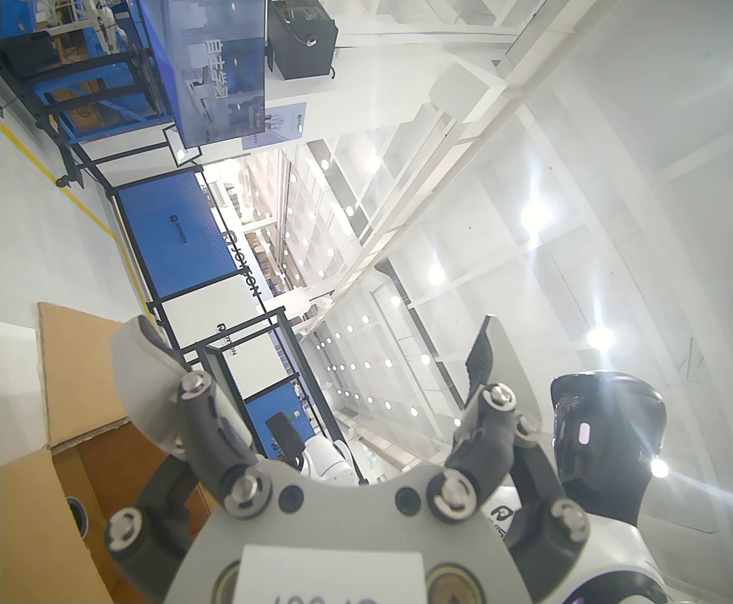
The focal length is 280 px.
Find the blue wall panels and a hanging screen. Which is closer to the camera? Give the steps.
Blue wall panels: at (172, 241), depth ~ 300.8 cm
Hanging screen: at (212, 69), depth ~ 205.1 cm
Depths: 205.1 < 300.8
Answer: hanging screen
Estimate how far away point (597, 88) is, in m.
3.326
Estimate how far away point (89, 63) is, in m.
1.626
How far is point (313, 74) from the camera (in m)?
3.052
